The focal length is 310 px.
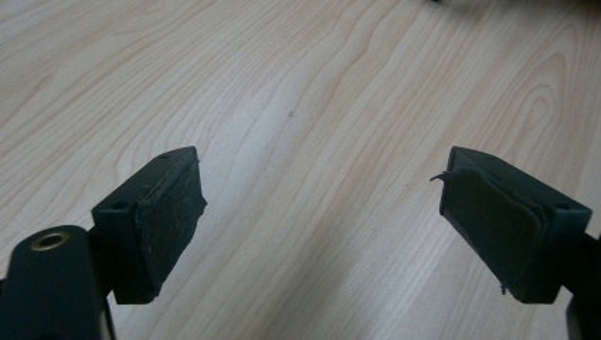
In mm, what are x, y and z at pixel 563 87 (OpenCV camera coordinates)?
(177, -56, 206)

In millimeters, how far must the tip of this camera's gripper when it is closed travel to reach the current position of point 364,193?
53

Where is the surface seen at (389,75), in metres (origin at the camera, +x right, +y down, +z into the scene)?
(0.056, -0.060, 0.195)

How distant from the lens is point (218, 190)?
0.15 metres

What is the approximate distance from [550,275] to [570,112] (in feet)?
0.61

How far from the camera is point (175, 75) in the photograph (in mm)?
180

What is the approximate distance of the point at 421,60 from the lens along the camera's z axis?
20.5 cm

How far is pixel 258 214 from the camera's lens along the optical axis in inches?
5.83

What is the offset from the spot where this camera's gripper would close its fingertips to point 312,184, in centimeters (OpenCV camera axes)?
(-0.4, 0.6, 4.6)

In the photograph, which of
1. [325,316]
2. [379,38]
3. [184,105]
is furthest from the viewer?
[379,38]

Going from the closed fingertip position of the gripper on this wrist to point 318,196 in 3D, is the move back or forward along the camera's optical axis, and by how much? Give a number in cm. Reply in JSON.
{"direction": "forward", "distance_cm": 4.4}

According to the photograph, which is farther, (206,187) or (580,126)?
(580,126)

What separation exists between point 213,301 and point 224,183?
0.05m

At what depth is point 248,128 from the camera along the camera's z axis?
0.553ft

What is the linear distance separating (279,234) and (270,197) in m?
0.02

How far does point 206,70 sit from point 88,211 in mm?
99

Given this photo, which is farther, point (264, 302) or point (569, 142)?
point (569, 142)

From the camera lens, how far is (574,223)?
63 mm

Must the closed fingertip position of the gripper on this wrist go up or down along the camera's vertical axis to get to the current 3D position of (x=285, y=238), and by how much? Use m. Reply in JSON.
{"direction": "down", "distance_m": 0.030}

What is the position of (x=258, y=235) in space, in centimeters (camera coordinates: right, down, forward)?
(-2.0, 3.1, 14.4)

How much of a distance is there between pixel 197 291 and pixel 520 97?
0.22 m

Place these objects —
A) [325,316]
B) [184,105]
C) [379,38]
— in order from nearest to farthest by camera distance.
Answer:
[325,316] < [184,105] < [379,38]

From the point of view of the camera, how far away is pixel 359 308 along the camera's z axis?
0.13 metres

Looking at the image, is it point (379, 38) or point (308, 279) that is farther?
point (379, 38)

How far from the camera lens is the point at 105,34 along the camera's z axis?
189mm

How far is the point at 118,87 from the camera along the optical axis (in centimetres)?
17.3

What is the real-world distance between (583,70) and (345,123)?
0.18 meters
